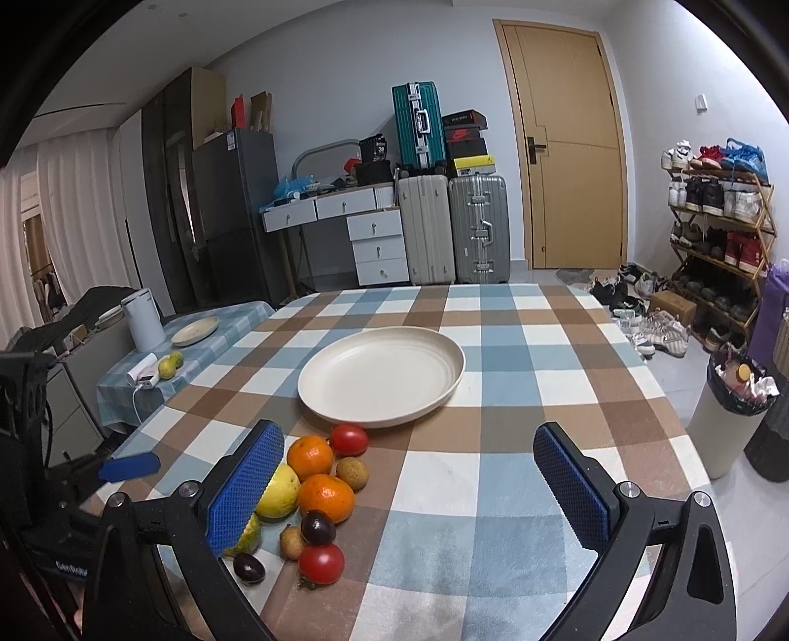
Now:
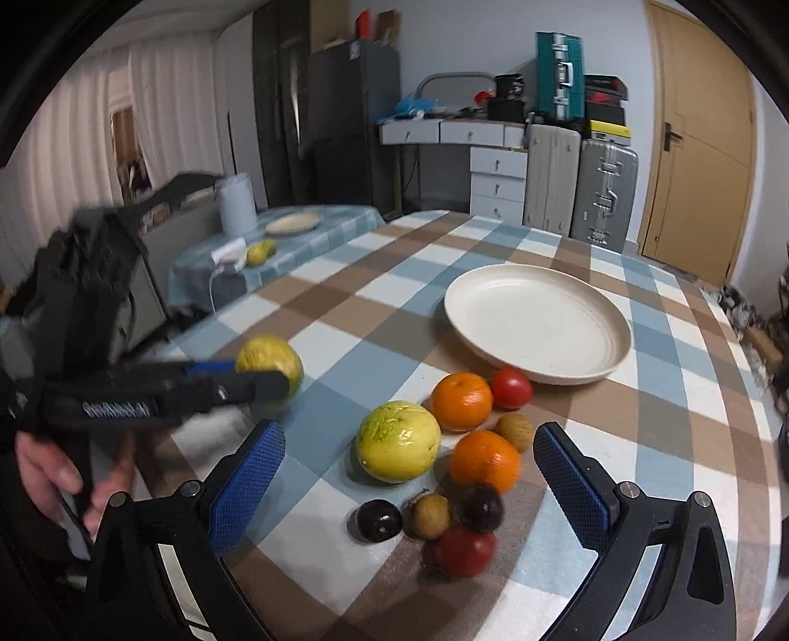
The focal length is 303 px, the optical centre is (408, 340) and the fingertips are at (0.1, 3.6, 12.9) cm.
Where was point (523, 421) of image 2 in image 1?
[353, 461]
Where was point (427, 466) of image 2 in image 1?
[292, 507]
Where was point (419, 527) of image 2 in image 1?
[288, 552]
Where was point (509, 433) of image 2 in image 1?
[342, 473]
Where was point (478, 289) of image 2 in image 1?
[328, 365]
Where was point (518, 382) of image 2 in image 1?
[353, 433]
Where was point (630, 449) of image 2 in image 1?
[473, 460]
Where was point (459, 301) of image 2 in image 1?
[310, 380]
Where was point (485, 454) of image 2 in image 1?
[313, 489]
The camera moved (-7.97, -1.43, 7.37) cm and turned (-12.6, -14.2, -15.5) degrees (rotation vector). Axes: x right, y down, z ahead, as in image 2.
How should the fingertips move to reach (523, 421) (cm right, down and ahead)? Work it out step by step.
Same point in image 1: (353, 461)
Lens distortion: too large to triangulate
Depth: about 18.7 cm
Right of the camera: about 7.7 cm
Down from the camera: about 5.4 cm
From the fingertips = (right, down, depth) - fingertips = (7.7, 5.4, 18.7) - (0.1, 3.6, 12.9) = (7.6, 1.8, 5.8) cm
Is that point where the fingertips would close? no
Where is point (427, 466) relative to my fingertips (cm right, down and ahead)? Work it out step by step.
Same point in image 1: (292, 507)
Lens distortion: too large to triangulate
Depth: about 16.7 cm
Right of the camera: about 1.1 cm
Down from the camera: about 7.4 cm
From the fingertips = (right, down, depth) - fingertips = (1.1, 7.4, 16.7) - (0.1, 3.6, 12.9) = (1.0, 3.8, 3.8) cm
Is that point where the fingertips would close? no
